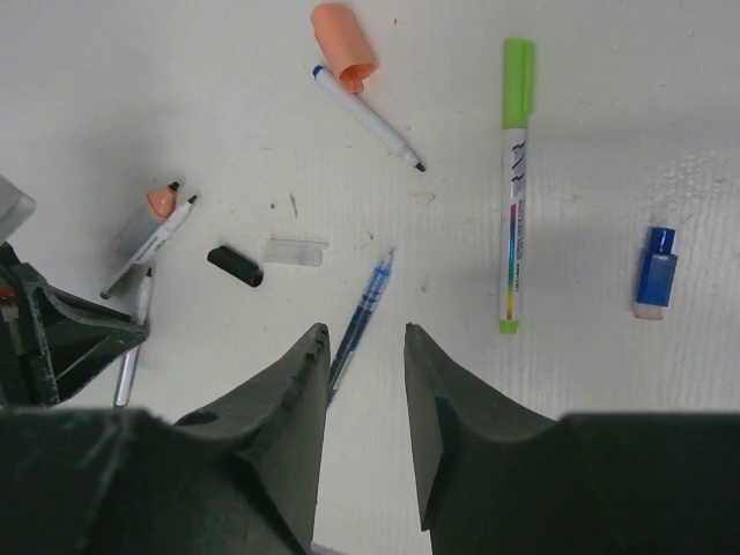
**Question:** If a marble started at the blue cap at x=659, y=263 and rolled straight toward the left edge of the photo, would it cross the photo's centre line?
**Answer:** Yes.

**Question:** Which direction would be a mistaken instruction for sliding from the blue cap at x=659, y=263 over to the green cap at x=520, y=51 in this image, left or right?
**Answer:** Right.

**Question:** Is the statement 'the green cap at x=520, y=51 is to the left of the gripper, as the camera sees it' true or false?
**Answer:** False.

